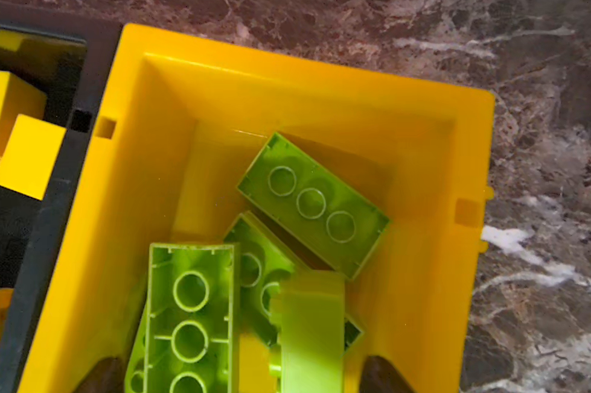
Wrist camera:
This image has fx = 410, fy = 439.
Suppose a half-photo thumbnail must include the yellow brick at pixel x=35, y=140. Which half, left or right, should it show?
Left

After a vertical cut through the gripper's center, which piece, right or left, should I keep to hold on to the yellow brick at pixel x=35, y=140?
Left

